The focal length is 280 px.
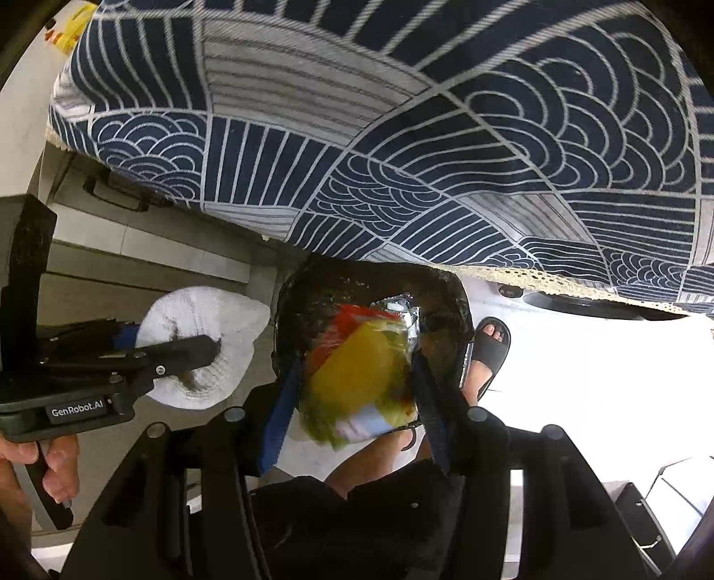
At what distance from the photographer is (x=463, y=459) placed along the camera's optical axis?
0.06 metres

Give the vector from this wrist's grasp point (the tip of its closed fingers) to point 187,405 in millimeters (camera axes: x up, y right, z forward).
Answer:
(-28, -100, 3)

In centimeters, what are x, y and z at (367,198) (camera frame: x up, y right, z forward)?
(6.6, 1.0, 17.7)

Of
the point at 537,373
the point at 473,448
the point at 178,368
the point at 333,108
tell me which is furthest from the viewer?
the point at 537,373

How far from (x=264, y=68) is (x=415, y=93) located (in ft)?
0.17

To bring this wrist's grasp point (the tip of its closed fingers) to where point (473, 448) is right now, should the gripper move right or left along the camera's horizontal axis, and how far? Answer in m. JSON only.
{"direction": "right", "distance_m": 0.033}

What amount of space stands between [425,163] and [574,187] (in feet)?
0.25

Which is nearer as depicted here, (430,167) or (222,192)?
(430,167)

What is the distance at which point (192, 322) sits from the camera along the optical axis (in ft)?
0.45

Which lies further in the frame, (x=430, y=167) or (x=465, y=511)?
(x=430, y=167)

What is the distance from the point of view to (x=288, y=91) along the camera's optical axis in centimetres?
8.1

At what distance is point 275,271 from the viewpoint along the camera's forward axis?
98.1 cm

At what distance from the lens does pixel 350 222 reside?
0.21 m

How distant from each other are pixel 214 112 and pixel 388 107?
85 millimetres

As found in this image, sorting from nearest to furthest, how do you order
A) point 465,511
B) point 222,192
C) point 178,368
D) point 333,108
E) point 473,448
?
point 465,511 → point 473,448 → point 333,108 → point 178,368 → point 222,192

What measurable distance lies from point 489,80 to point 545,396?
2.977 feet

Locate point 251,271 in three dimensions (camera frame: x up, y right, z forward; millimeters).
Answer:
(95, -402, 1021)

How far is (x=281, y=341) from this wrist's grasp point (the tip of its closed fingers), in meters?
0.25

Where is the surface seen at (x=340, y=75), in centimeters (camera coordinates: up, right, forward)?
(7.1, -0.4, 6.7)

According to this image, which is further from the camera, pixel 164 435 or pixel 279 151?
pixel 279 151

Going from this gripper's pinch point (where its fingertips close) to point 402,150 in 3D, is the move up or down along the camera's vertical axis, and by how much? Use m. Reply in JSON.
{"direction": "up", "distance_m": 0.107}

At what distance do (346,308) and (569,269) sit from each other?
20.6 cm

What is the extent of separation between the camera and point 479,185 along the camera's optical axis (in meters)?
0.13

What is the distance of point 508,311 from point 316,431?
2.572 feet

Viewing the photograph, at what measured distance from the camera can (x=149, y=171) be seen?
4.65 inches

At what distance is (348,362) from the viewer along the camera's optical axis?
11.2 centimetres

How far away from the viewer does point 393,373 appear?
0.366ft
